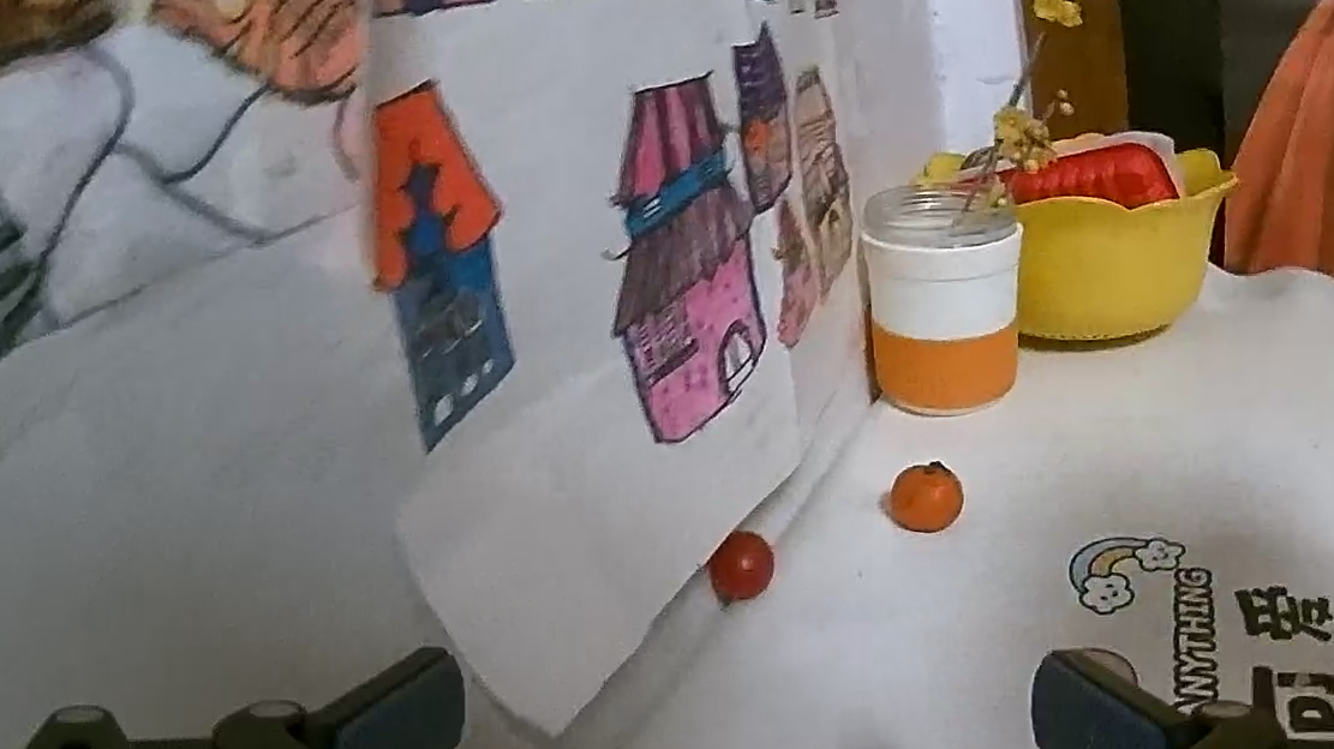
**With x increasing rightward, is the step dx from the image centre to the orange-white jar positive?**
yes

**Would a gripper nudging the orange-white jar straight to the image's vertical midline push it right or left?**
left

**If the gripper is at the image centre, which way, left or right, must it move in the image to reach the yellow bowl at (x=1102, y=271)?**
right

